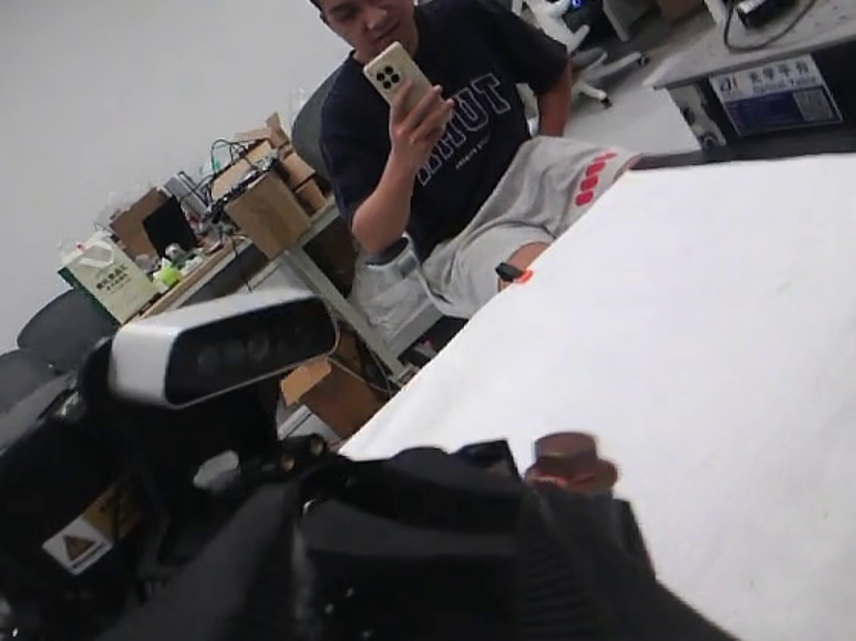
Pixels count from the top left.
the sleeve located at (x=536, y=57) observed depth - 1.50 meters.
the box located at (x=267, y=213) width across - 0.18 meters.
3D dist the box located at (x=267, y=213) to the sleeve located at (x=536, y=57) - 0.97 meters.
